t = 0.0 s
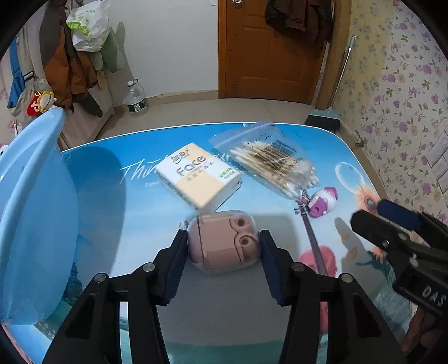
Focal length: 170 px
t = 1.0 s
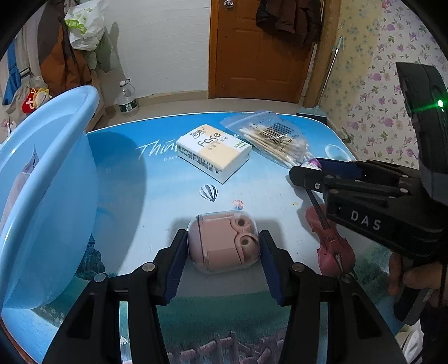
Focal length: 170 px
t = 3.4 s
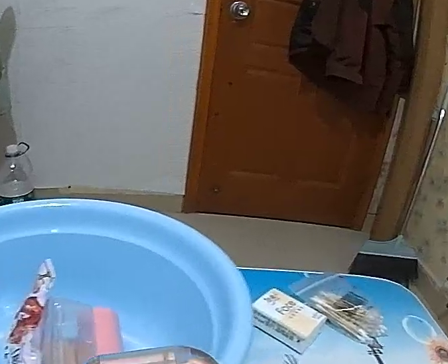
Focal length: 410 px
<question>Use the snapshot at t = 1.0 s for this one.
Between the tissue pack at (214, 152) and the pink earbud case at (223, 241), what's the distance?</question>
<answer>~9 cm</answer>
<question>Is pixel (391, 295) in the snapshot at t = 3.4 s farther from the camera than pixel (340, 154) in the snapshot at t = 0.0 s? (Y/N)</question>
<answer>Y</answer>
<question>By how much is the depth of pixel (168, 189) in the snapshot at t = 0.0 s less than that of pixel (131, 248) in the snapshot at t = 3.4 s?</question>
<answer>18 cm</answer>
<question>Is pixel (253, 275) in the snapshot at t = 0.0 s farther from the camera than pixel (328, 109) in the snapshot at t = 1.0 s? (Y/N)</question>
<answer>N</answer>
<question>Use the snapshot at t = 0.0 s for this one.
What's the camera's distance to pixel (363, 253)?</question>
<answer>~12 cm</answer>
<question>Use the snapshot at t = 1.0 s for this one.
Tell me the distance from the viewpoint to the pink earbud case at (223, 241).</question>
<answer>~10 cm</answer>
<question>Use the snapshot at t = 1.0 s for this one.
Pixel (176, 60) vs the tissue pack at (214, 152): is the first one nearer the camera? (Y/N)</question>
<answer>N</answer>
